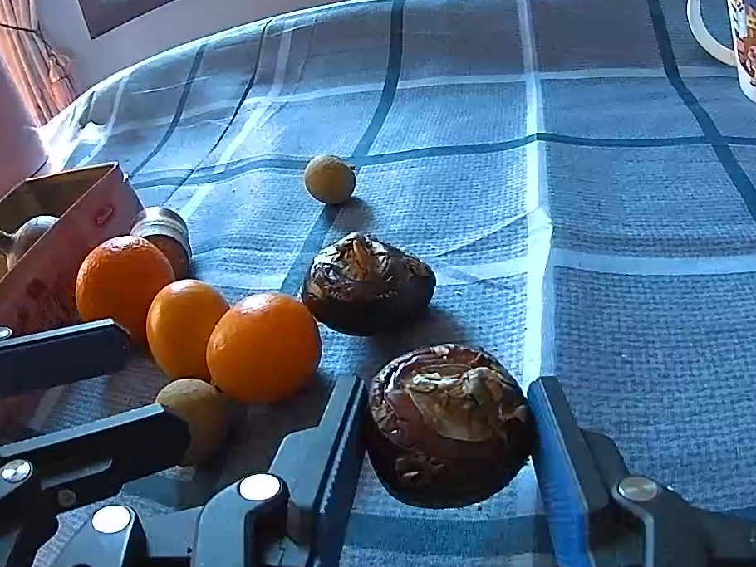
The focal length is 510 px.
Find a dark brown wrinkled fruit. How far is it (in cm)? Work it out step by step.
Pixel: (446, 422)
Edges: (368, 448), (526, 404)
Apparent size = √((526 − 368)² + (448 − 404)²) = 164 px
Real size ≈ 3.6 cm
Depth = focal length × real size / apparent size = 510 × 3.6 / 164 = 11.2 cm
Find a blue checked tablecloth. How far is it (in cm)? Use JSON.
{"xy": [729, 267], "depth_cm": 17.8}
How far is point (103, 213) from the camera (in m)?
0.238
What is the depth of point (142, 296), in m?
0.184
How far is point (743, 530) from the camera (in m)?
0.065
